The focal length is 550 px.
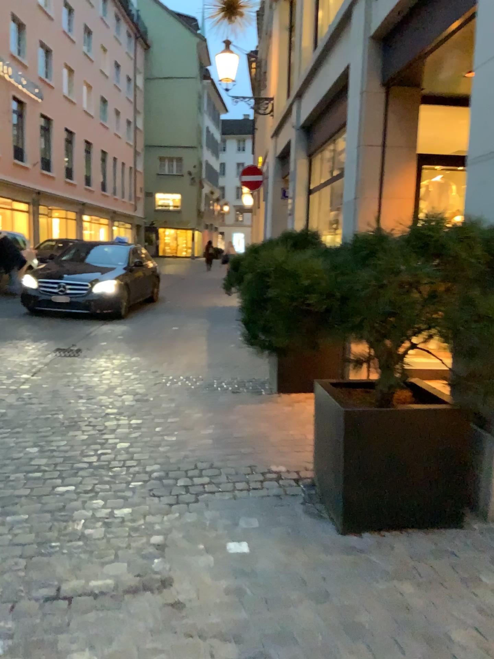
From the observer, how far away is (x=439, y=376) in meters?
2.50

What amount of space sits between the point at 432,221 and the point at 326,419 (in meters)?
1.05

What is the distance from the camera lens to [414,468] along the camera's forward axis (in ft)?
8.22

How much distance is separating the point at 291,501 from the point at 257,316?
0.99m

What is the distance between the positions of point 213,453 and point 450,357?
5.54 ft

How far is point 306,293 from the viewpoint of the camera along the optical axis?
2295mm

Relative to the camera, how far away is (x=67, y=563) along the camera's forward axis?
2230mm

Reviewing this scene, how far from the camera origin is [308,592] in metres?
2.07

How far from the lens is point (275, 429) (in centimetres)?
393

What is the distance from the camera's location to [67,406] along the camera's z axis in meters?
4.41

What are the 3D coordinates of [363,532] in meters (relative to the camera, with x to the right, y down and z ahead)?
(0.53, 0.96, 2.50)

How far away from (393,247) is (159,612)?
5.64 ft

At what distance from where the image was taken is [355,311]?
225cm

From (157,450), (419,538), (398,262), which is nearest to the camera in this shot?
(398,262)

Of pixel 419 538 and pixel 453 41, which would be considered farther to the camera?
pixel 453 41

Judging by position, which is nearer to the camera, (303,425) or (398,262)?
(398,262)

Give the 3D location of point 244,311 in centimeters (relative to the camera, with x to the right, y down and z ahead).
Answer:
(-1, -5, 275)

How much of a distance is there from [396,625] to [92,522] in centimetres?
142

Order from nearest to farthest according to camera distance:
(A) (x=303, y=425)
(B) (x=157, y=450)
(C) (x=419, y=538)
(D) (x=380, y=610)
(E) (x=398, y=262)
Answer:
(D) (x=380, y=610), (E) (x=398, y=262), (C) (x=419, y=538), (B) (x=157, y=450), (A) (x=303, y=425)

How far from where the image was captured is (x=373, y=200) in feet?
15.8

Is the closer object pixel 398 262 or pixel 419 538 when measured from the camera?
pixel 398 262

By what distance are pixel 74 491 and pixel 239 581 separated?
3.88ft

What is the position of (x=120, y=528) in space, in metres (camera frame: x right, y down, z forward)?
(-0.58, 0.95, 2.53)
